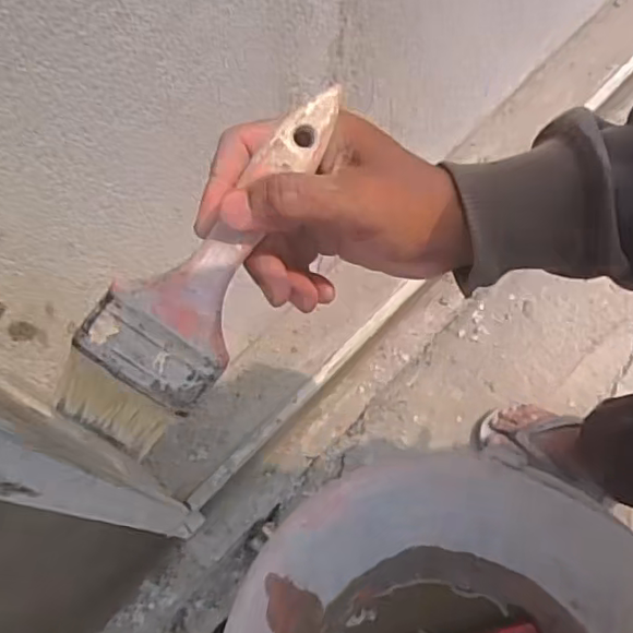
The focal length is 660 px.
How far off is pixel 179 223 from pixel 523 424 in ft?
2.273

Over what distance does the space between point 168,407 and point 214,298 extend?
54 millimetres

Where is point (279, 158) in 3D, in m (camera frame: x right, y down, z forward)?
(-0.015, -0.066, 0.276)

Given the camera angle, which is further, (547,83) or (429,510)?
(547,83)

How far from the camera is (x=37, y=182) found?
0.354 meters

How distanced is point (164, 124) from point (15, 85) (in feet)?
0.352

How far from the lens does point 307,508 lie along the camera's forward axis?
14.07 inches

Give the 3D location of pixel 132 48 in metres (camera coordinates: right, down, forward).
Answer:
(-0.093, -0.136, 0.339)

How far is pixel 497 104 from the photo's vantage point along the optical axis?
0.913 meters

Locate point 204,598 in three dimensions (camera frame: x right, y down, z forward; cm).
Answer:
(-16.5, 41.6, 96.5)

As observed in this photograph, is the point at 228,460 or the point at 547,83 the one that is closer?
the point at 228,460

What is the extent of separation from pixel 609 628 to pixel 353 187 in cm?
28.3

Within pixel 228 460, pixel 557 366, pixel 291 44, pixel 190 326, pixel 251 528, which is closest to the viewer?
pixel 190 326

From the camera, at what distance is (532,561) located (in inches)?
15.36

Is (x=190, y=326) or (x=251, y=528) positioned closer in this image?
(x=190, y=326)

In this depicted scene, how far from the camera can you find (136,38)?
338 mm

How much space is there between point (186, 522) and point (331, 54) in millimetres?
519

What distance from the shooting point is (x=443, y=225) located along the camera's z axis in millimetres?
292

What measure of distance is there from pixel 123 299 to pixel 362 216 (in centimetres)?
10.8

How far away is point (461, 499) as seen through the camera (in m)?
0.386

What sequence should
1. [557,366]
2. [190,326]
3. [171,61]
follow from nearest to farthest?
[190,326] → [171,61] → [557,366]

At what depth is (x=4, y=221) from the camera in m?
0.353

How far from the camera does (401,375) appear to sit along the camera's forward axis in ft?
3.337
